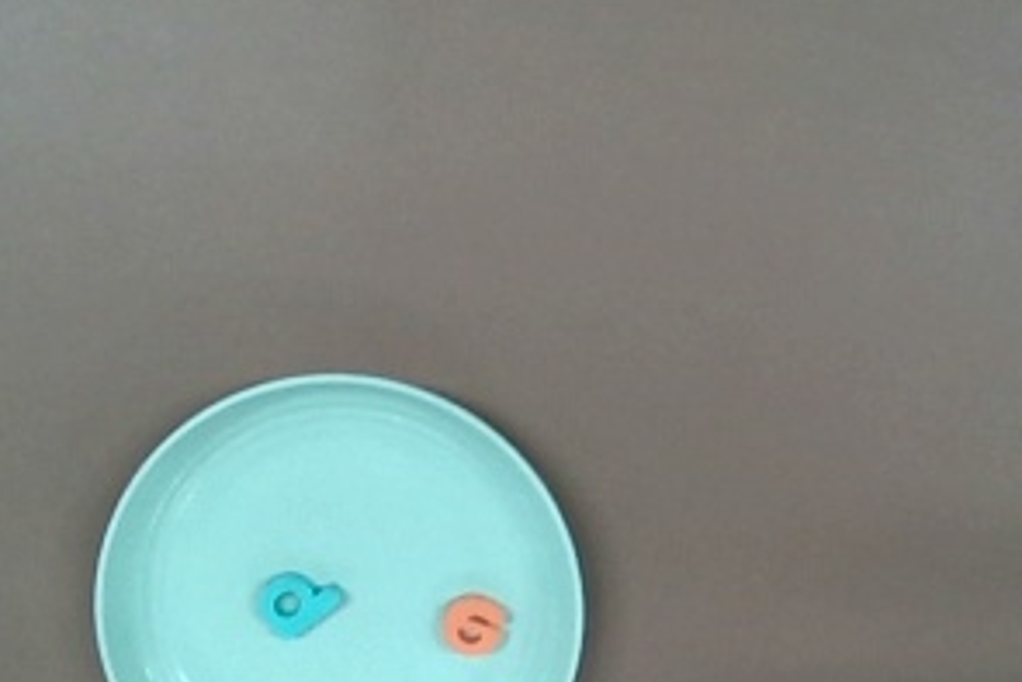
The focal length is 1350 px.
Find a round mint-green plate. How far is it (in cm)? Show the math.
Pixel: (358, 486)
Opposite edges: (98, 634), (580, 585)
Span in the image = sqrt((580 - 98)^2 + (634 - 585)^2) = 484 px
Physical span: about 19.8 cm
Depth = focal length * physical span / span in the image = 1350 * 19.8 / 484 = 55.2 cm
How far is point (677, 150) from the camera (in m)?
0.538
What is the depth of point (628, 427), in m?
0.556
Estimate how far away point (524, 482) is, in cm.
53.8
